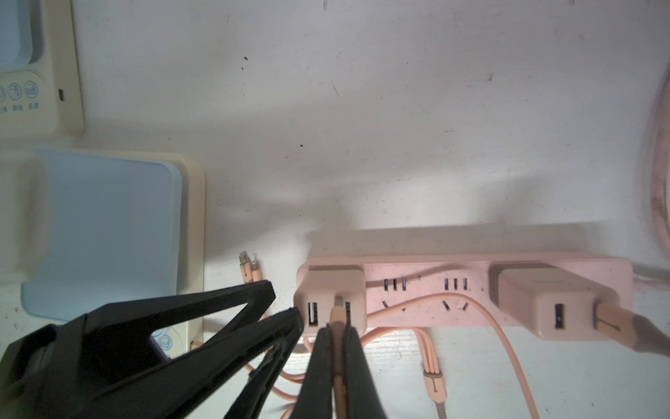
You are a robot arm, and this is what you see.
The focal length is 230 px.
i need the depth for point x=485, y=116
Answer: Roughly 180 millimetres.
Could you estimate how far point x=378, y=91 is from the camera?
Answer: Roughly 184 millimetres from the viewpoint.
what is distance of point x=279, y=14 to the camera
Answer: Somewhere near 185 millimetres.
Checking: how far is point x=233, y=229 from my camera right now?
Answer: I'd estimate 199 millimetres.
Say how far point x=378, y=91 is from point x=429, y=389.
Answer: My estimate is 226 millimetres.
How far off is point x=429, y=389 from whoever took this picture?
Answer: It's roughly 190 millimetres from the lens.
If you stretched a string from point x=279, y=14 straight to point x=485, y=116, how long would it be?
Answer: Looks like 177 millimetres.
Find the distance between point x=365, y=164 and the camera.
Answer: Maybe 188 millimetres.
